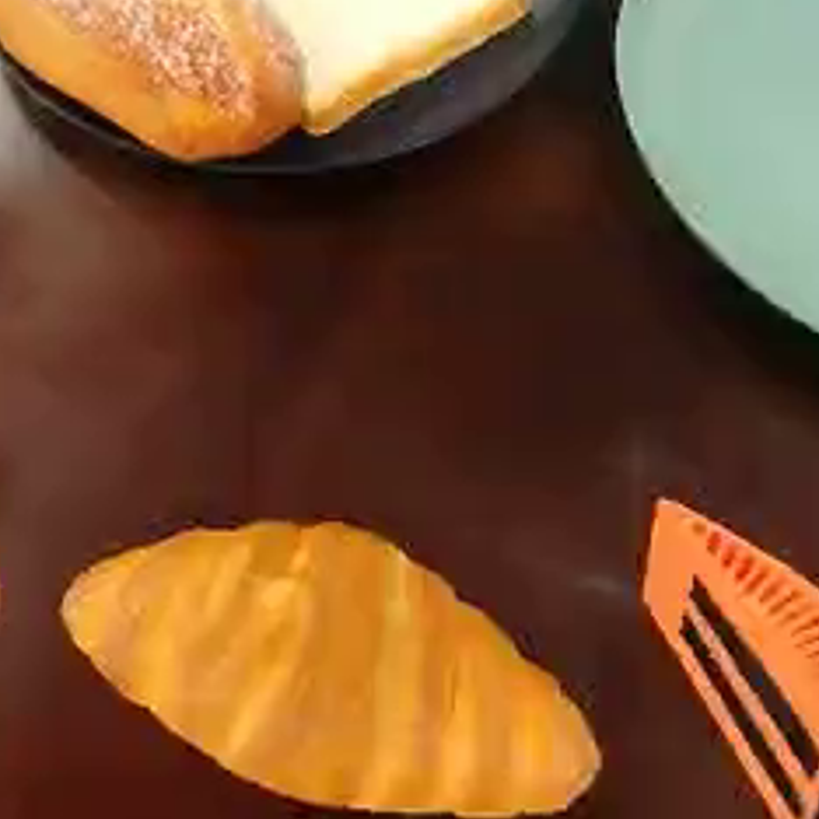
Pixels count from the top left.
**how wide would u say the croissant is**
About 6.6 cm

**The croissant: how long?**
About 11.5 cm

